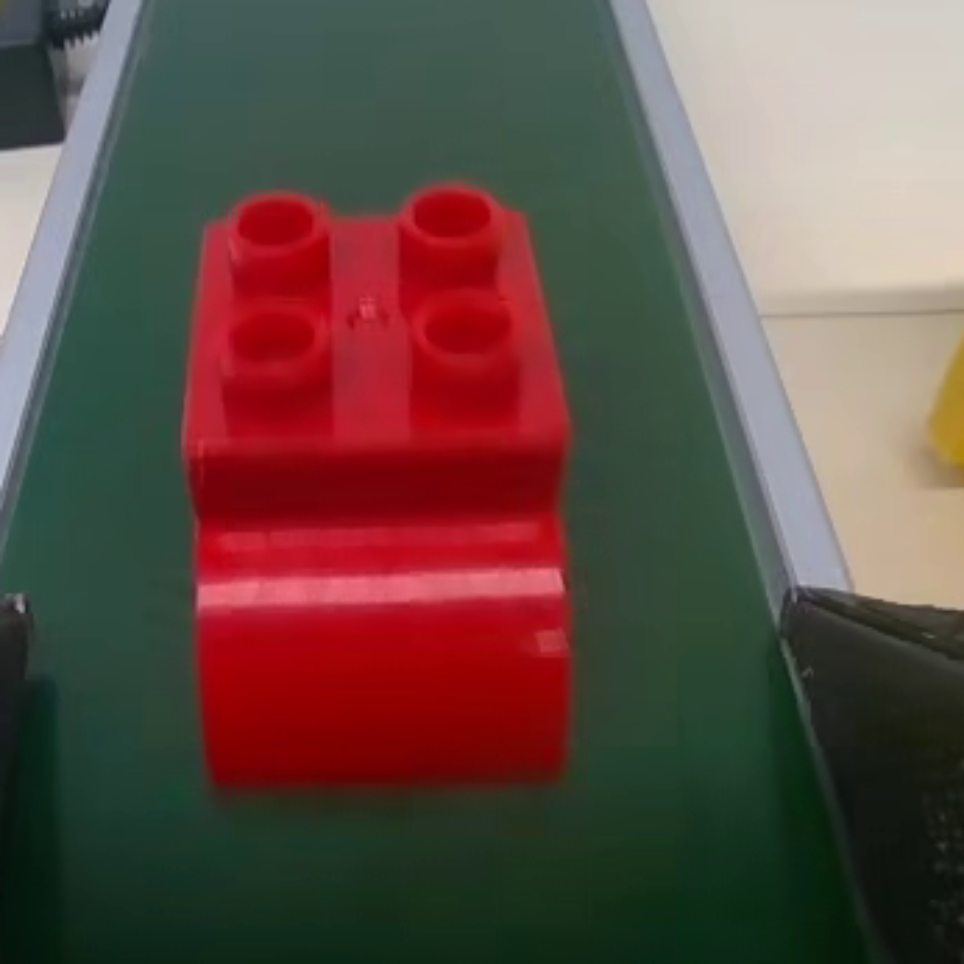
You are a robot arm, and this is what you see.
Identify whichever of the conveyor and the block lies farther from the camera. The conveyor is further away.
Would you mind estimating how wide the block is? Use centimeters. Probably around 3cm.
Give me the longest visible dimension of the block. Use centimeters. Maybe 5cm.
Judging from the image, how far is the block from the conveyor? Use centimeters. Roughly 10cm in a straight line.
